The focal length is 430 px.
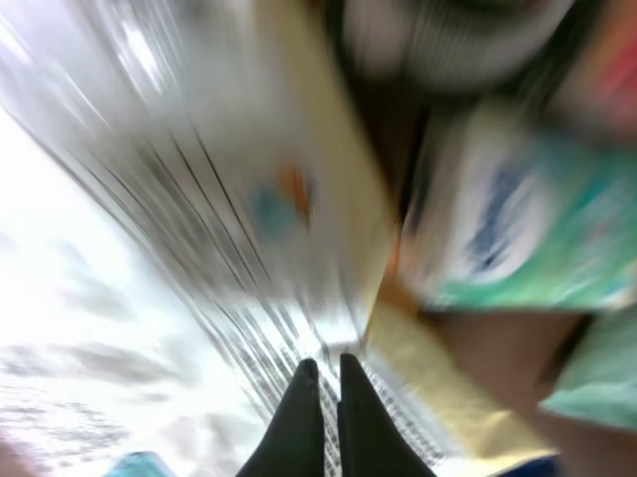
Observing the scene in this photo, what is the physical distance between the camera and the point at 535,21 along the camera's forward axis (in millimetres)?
117

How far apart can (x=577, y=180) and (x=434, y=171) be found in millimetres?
43

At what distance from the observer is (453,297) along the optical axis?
14.1 centimetres

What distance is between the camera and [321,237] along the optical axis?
0.426 feet

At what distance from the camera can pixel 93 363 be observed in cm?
13.1

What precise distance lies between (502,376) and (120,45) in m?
0.173

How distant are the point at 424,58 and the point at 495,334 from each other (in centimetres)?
10.5

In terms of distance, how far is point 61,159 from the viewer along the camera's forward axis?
0.108m

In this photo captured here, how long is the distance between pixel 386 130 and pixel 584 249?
0.238 feet

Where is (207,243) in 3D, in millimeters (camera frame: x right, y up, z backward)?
(-32, -1, -124)

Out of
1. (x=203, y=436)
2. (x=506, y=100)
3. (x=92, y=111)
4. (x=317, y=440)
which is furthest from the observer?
(x=203, y=436)

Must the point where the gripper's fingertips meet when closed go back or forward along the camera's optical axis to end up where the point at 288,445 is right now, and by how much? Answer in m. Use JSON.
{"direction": "back", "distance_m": 0.035}

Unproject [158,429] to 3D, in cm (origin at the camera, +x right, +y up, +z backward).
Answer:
(-5.3, -6.4, -14.2)

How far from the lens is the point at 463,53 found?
11.9 centimetres

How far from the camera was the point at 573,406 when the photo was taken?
0.172m

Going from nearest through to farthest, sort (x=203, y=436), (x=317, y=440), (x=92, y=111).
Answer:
(x=317, y=440)
(x=92, y=111)
(x=203, y=436)

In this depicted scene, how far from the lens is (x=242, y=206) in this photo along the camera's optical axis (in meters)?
0.123

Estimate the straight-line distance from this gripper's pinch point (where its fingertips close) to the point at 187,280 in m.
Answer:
0.054

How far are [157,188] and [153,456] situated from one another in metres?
0.092

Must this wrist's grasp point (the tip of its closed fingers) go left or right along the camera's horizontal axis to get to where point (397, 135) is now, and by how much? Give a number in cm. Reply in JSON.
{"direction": "right", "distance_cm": 2.4}

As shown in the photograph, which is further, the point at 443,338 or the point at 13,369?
the point at 443,338

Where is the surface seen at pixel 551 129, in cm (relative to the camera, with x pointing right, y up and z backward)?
(6.9, 3.2, -12.7)

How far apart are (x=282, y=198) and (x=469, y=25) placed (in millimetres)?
69

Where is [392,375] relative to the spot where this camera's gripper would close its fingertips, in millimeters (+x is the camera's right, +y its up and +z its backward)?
(27, -14, -56)

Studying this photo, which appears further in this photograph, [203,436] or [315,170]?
[203,436]

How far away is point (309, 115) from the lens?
0.118 m

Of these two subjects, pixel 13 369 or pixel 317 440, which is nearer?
pixel 317 440
